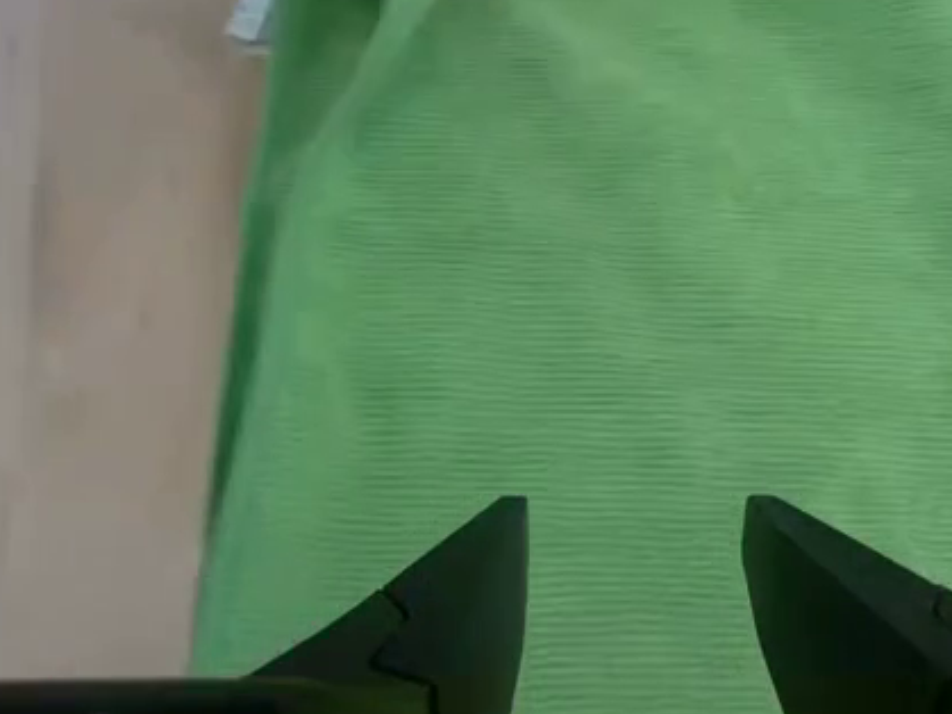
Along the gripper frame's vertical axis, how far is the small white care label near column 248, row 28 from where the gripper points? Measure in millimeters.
up: 79 millimeters

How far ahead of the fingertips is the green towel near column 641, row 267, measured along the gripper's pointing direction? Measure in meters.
0.091 meters

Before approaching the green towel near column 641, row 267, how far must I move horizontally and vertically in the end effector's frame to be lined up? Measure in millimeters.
right: 4 millimeters and up: 20 millimeters

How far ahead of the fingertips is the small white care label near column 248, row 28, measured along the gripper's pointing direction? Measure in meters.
0.126 meters

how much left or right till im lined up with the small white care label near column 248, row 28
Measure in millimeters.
left: 101 millimeters

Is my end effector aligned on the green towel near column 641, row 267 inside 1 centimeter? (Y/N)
N

